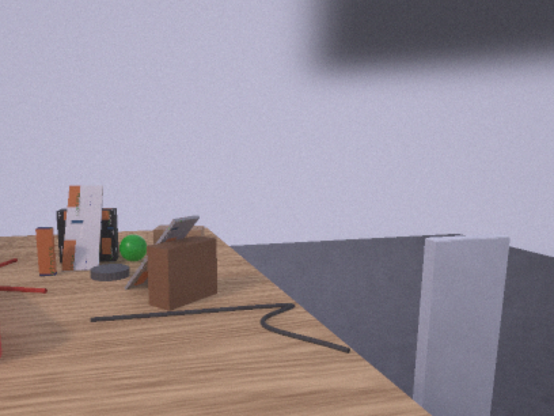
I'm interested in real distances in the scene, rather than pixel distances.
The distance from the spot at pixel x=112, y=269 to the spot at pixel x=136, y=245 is 8.2 cm.
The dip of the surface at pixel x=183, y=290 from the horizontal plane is 90 degrees.
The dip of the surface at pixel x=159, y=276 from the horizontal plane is 90 degrees.
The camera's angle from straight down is 83 degrees.
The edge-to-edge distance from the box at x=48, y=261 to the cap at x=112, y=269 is 5.1 cm.
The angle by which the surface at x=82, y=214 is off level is 55 degrees.
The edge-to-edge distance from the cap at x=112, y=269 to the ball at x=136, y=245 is 4.1 cm.
